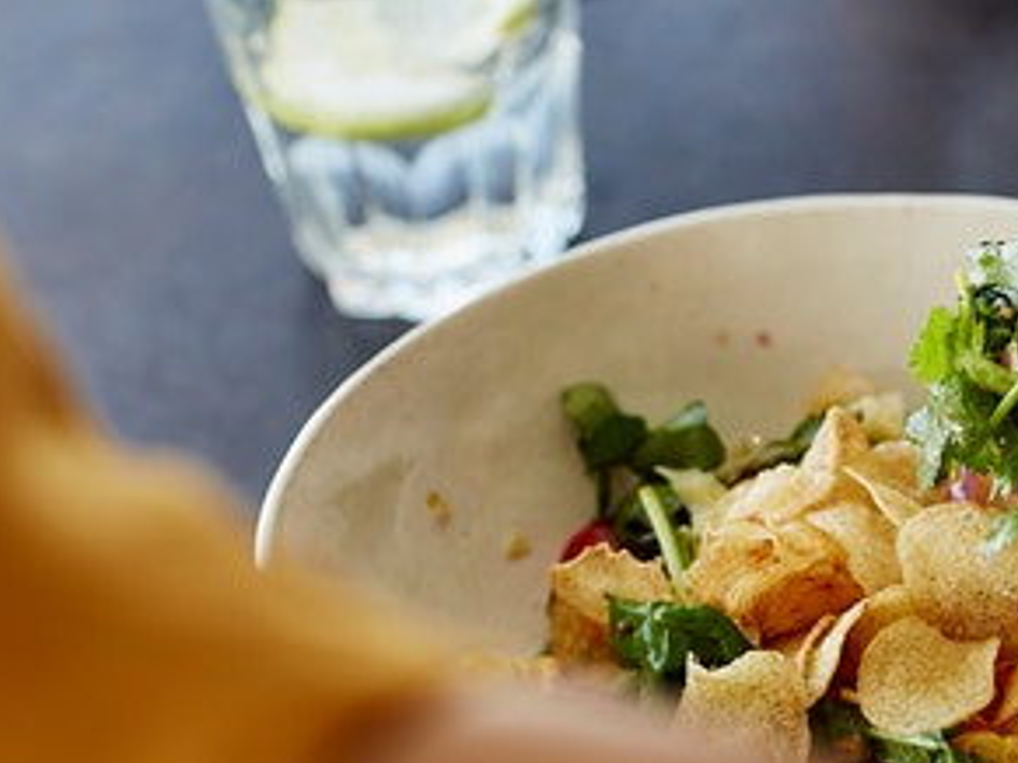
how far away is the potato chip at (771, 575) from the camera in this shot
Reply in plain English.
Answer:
Maybe 844 millimetres.
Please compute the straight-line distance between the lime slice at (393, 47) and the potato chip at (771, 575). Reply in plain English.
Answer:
Best guess: 212 millimetres.
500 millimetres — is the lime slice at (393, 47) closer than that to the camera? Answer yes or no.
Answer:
No
